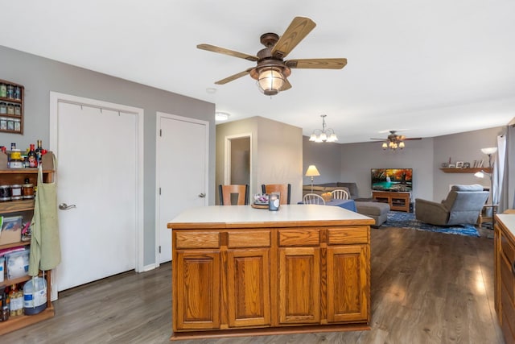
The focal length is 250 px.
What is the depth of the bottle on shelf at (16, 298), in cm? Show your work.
Edge pixels: (14, 284), (16, 316)
True size ≈ 26.4 cm
Size in pixels = √((16 - 14)² + (316 - 284)²) = 32 px
Distance from the camera = focal length × true size / size in pixels = 250 × 26.4 / 32 = 206.2 cm
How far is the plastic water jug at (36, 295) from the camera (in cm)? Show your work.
Edge pixels: (35, 276), (35, 314)
True size ≈ 32.5 cm
Size in pixels = 314 - 276 = 38 px
Distance from the camera = focal length × true size / size in pixels = 250 × 32.5 / 38 = 213.8 cm
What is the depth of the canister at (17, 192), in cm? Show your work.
Edge pixels: (16, 184), (16, 200)
True size ≈ 13.5 cm
Size in pixels = 200 - 184 = 16 px
Distance from the camera = focal length × true size / size in pixels = 250 × 13.5 / 16 = 210.9 cm
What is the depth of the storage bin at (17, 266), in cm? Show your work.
Edge pixels: (16, 250), (16, 278)
True size ≈ 23.1 cm
Size in pixels = 278 - 250 = 28 px
Distance from the camera = focal length × true size / size in pixels = 250 × 23.1 / 28 = 206.2 cm
